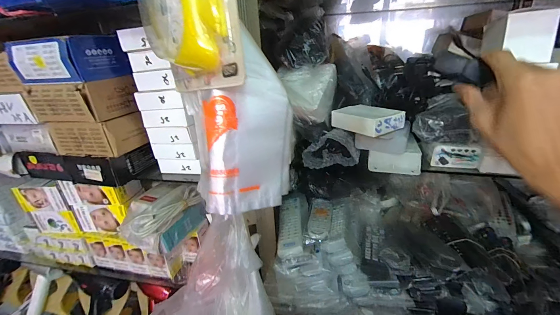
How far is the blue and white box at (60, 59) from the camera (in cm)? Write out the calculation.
Endpoints: (8, 63), (126, 55)
Physical size ≈ 18.7 cm
Size in pixels = √((126 - 8)² + (63 - 55)²) = 118 px
Focal length ≈ 260 px
Distance = focal length × physical size / size in pixels = 260 × 18.7 / 118 = 41.2 cm
